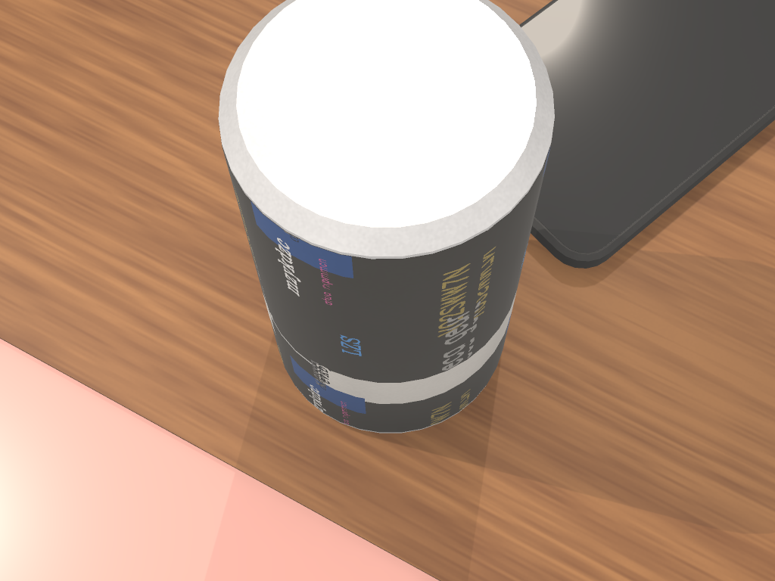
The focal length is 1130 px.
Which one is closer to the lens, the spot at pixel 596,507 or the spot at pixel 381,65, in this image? The spot at pixel 381,65 sits closer.
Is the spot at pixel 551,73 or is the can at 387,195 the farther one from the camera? The spot at pixel 551,73 is further away.
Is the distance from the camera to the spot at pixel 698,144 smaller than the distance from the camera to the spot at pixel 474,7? Nope.
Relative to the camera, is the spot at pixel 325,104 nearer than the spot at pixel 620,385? Yep.
